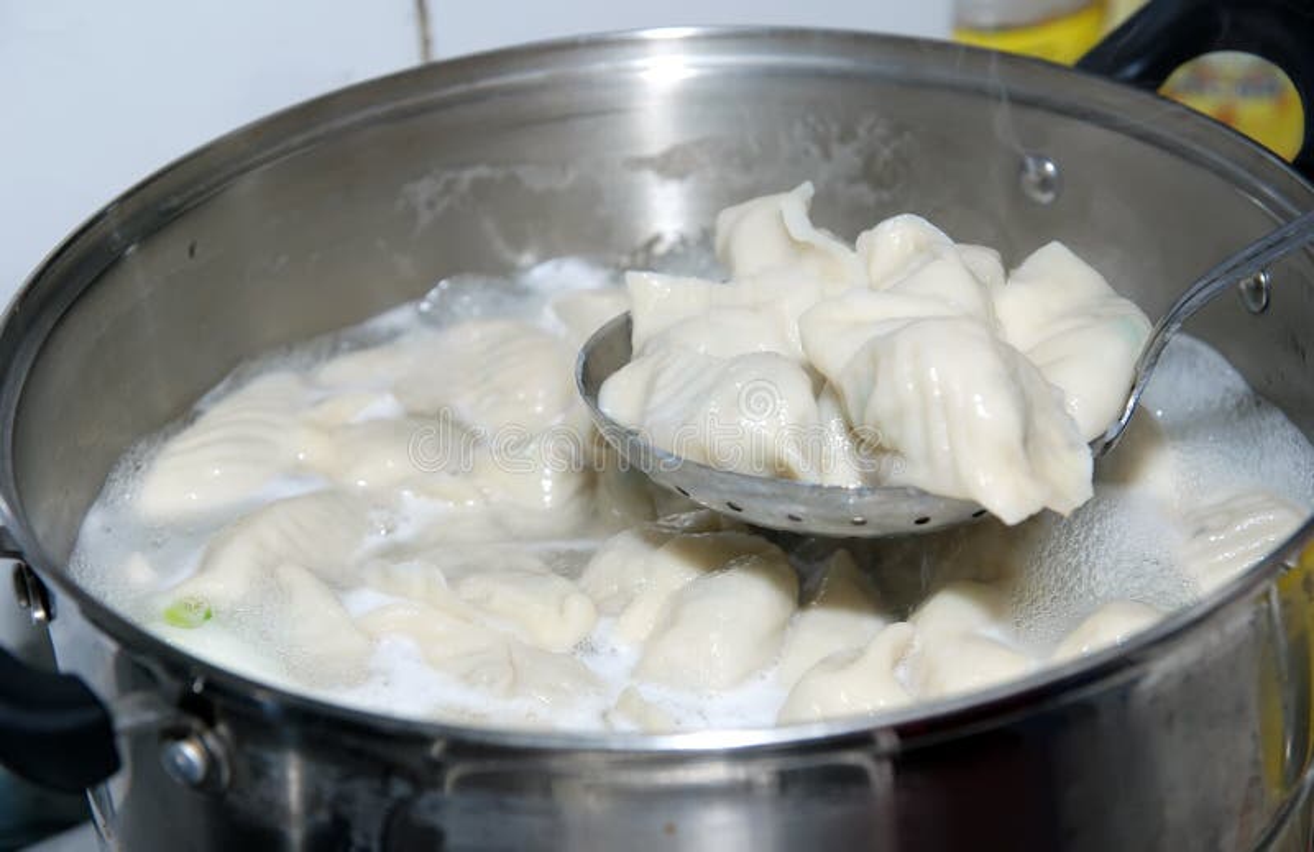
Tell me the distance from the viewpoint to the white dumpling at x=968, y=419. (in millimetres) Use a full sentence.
The range from the camera to the white dumpling at x=968, y=419 is 505 millimetres.

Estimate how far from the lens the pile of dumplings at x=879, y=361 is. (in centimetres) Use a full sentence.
From the viewpoint of this photo, the pile of dumplings at x=879, y=361 is 51.9 centimetres away.

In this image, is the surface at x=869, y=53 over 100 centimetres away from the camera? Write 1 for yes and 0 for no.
0

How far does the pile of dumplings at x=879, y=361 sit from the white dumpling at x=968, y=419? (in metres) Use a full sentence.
Measured in 3D, the distance from the white dumpling at x=968, y=419 to the pile of dumplings at x=879, y=361 is 0.026 metres.

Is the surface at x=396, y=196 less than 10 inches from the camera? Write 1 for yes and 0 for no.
0

